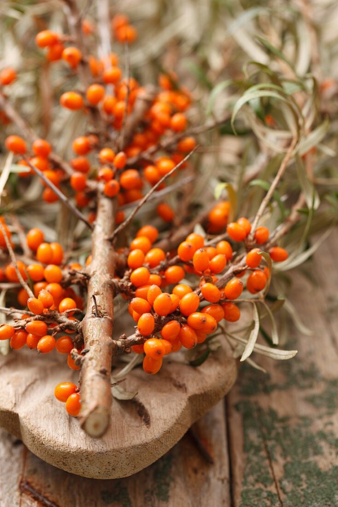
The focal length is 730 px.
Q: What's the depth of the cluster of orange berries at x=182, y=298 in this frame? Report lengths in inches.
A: Roughly 11.5 inches
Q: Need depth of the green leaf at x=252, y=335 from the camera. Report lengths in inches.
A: Roughly 12.0 inches
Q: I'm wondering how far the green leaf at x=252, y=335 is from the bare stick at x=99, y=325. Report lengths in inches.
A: Roughly 2.6 inches
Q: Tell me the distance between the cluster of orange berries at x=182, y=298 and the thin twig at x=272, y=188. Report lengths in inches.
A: Roughly 2.8 inches
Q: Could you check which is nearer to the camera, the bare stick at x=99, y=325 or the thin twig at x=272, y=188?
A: The bare stick
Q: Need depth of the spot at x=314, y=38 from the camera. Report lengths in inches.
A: Roughly 17.0 inches
